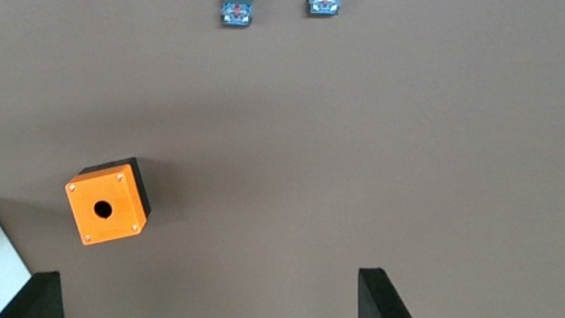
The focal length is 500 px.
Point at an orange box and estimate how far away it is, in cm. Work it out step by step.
Location: (105, 194)
Opposite edges: (98, 165), (119, 238)
Size in pixels = sqrt((119 - 98)^2 + (238 - 165)^2) = 76 px
Physical size: about 9.0 cm
Distance = focal length * physical size / size in pixels = 500 * 9.0 / 76 = 59.2 cm
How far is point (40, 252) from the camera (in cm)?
66.2
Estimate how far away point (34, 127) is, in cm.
63.3
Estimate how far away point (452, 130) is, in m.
0.616
